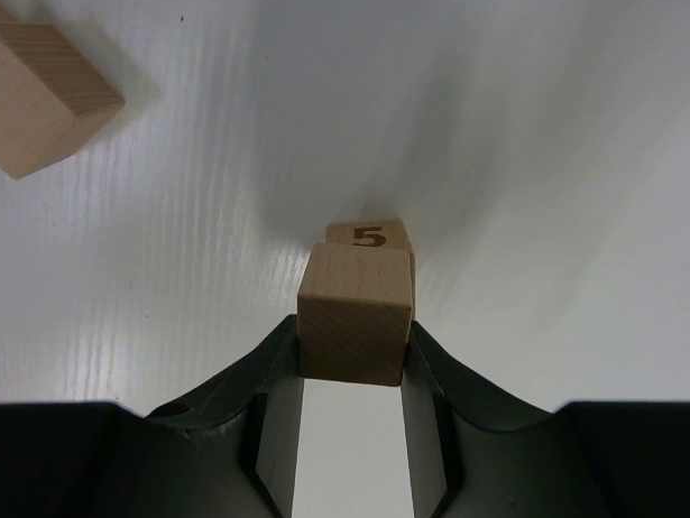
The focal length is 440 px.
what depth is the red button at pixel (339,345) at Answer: No red button visible.
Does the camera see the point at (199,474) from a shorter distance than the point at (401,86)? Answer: Yes.
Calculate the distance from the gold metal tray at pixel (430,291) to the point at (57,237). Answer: Not in this picture.
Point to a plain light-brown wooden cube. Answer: (357,318)
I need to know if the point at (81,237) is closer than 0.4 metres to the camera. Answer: Yes.
